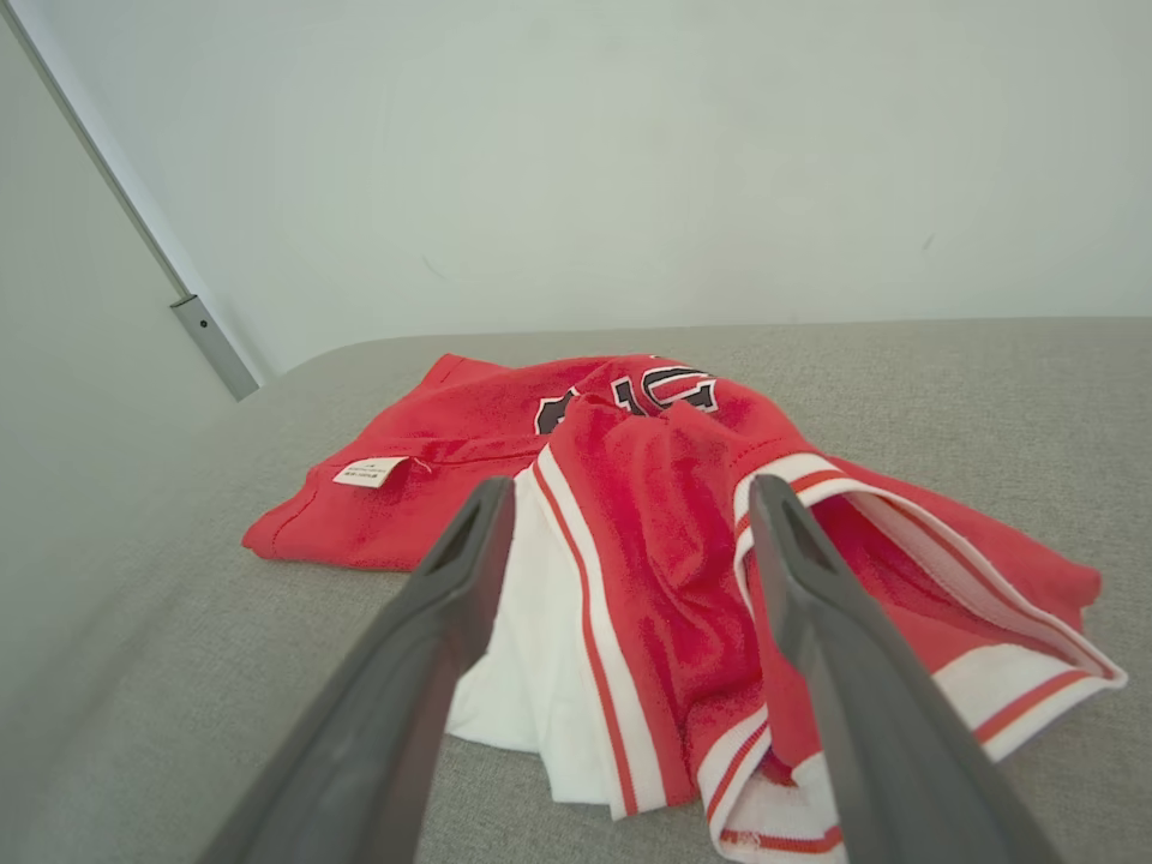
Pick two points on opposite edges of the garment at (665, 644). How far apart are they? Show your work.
Actual size: about 13.1 cm
Opposite edges: (583, 801), (785, 418)
Size in pixels = sqrt((785 - 583)^2 + (801 - 418)^2) = 433 px
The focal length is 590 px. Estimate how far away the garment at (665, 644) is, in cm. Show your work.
Depth = focal length * actual size / size in pixels = 590 * 13.1 / 433 = 17.8 cm
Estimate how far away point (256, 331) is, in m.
0.941
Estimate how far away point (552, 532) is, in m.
0.225
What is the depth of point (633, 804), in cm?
16.8
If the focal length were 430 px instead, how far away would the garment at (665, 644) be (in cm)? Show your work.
Depth = focal length * actual size / size in pixels = 430 * 13.1 / 433 = 13.0 cm
